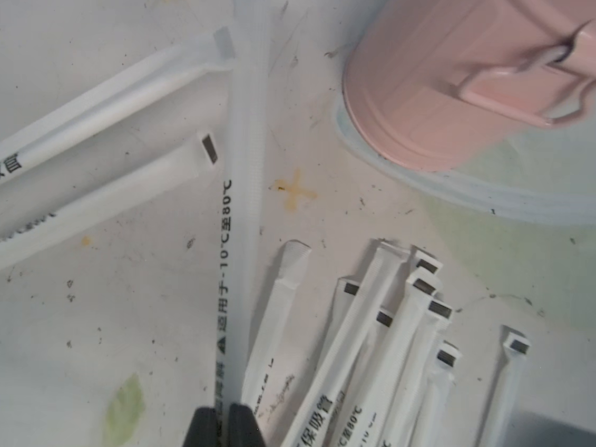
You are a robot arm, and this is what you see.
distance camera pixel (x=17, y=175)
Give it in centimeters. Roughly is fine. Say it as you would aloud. Fifteen centimetres.
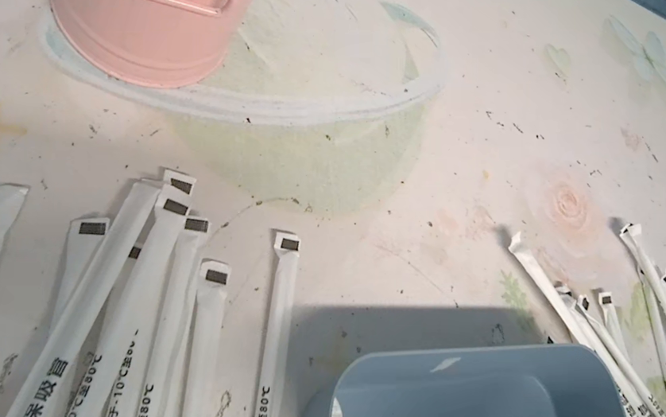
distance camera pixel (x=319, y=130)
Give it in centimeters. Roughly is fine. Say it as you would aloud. Thirty-two centimetres.
